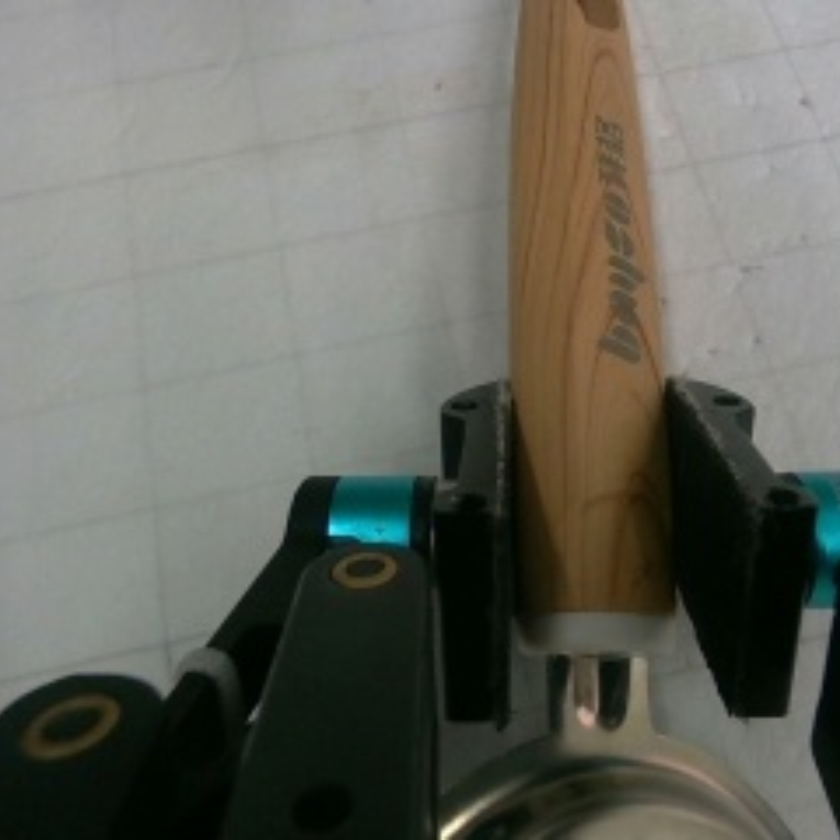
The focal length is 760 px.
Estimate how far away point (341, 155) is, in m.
0.131
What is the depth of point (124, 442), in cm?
11.5
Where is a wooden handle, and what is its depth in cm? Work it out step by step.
Location: (586, 302)
Endpoints: (514, 311), (661, 304)
Span in the image = √((661 - 514)² + (311 - 304)²) = 147 px
Real span ≈ 1.8 cm
Distance = focal length × real span / span in the image = 760 × 1.8 / 147 = 9.3 cm
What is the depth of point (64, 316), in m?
0.122
